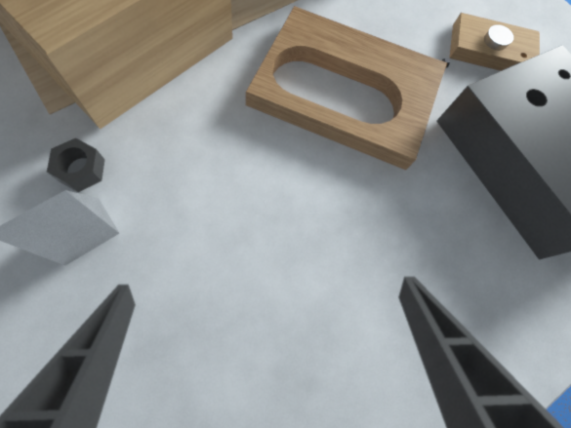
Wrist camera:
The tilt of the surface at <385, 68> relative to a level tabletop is 1°.
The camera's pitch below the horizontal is 70°.
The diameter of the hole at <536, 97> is 0.6 inches.
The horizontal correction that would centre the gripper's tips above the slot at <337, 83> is 7.5 inches.
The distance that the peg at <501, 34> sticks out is 0.3 inches.
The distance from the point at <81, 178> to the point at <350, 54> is 9.3 inches.
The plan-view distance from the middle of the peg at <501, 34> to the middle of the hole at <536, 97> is 3.4 inches.
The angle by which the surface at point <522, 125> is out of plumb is 90°.
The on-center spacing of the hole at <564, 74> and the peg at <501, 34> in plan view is 2.6 inches.
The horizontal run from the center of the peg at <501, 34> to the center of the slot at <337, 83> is 6.4 inches.
